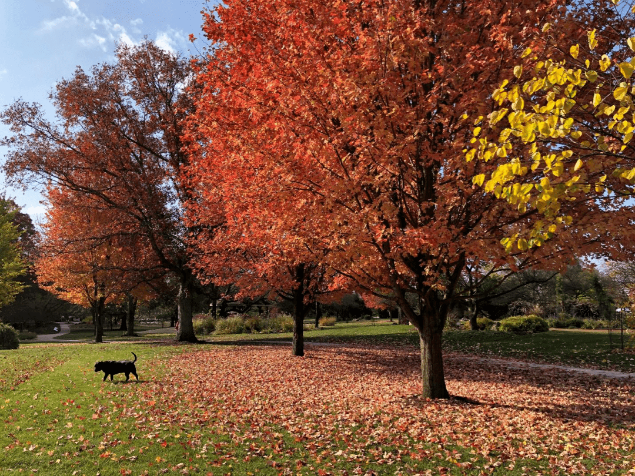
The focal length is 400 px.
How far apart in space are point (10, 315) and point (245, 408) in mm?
40654

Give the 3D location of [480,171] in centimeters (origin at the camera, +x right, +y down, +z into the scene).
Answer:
(258, -106, 634)

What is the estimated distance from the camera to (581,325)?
86.5ft

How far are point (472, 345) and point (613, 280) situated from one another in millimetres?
16848

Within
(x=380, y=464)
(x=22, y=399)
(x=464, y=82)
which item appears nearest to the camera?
(x=380, y=464)

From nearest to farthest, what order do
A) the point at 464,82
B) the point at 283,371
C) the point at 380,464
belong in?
the point at 380,464 < the point at 464,82 < the point at 283,371

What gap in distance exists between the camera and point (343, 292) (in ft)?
52.1

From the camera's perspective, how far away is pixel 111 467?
4.89 m

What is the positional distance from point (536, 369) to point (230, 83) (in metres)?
11.6

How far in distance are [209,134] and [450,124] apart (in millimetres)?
6174

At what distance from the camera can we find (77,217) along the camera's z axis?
23250 mm

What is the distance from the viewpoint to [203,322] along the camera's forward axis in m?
28.3

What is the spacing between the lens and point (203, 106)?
9.07m

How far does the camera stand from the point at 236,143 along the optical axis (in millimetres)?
7977

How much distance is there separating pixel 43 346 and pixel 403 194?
2290 centimetres

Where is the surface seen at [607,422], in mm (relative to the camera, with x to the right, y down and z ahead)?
(4831, 3075, 6668)

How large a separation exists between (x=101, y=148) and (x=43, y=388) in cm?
1318

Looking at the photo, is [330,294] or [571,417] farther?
[330,294]

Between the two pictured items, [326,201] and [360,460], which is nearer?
[360,460]

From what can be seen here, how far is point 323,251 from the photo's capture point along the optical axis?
8.28 m

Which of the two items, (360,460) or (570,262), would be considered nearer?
(360,460)

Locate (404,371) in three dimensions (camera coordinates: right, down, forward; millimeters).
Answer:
(2649, 4058, 12125)

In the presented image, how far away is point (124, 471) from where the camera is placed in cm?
475
